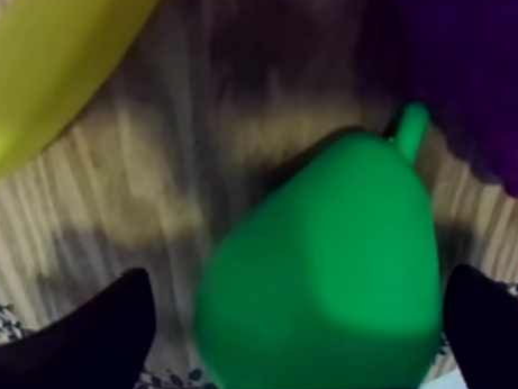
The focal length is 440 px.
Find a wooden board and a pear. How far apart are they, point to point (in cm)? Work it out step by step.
Wooden board: at (181, 156), depth ≈ 13.7 cm
Pear: at (335, 326), depth ≈ 9.9 cm
Difference across the image ≈ 6.3 cm
Depth difference = 13.7 − 9.9 = 3.8 cm
Total distance = √(difference across the image² + depth difference²) = √(6.3² + 3.8²) = 7.4 cm
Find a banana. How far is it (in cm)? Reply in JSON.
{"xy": [19, 88], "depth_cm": 8.4}
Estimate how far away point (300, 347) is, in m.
0.100
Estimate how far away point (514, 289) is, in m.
0.157
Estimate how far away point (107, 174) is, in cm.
13.7
